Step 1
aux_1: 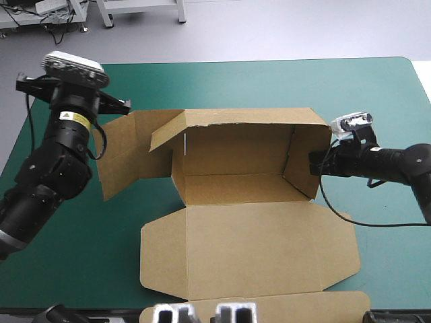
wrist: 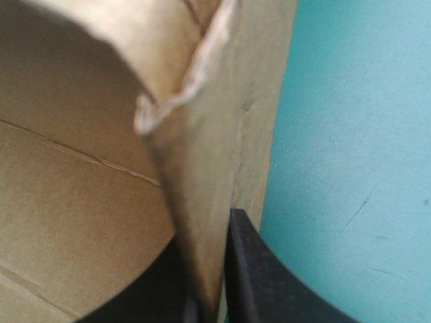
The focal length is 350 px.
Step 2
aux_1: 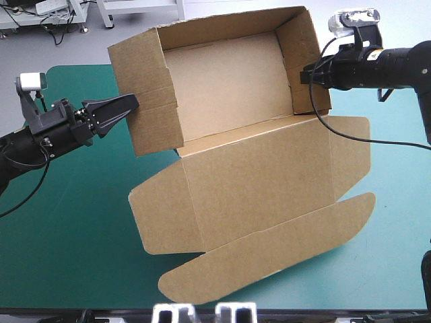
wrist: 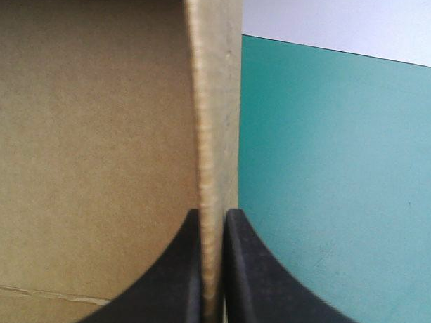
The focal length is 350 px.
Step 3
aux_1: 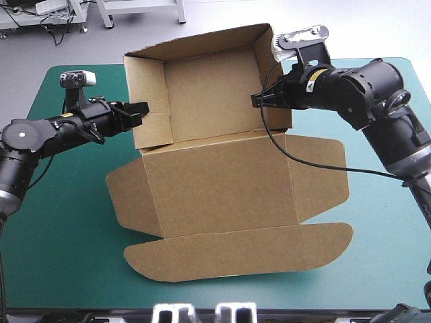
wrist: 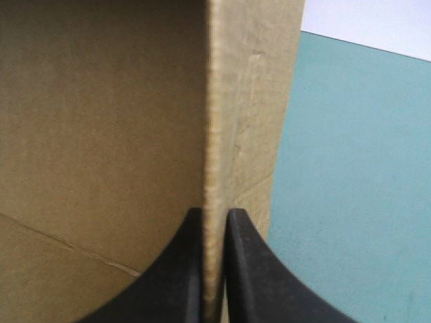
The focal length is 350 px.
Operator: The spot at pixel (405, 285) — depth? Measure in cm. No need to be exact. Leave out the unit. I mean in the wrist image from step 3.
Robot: 40
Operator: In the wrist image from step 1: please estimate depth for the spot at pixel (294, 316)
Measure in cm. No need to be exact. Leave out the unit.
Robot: 6
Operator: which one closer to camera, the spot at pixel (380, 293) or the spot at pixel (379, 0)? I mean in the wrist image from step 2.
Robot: spot at pixel (380, 293)
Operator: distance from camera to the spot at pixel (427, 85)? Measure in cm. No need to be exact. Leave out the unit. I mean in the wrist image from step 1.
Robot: 26
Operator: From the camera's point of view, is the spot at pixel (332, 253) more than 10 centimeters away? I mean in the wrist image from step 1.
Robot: Yep
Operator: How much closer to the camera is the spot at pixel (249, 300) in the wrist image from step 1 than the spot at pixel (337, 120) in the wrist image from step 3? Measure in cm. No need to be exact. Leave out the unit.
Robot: 43
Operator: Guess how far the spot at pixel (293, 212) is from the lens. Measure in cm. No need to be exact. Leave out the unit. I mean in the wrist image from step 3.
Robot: 45
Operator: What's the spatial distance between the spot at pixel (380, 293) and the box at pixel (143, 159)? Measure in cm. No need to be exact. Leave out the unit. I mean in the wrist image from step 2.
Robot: 33
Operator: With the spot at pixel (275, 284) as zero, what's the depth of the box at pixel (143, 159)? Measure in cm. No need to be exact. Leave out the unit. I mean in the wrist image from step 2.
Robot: 11
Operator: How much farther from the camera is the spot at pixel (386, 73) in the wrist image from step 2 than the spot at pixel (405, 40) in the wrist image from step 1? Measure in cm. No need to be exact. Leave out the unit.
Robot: 22
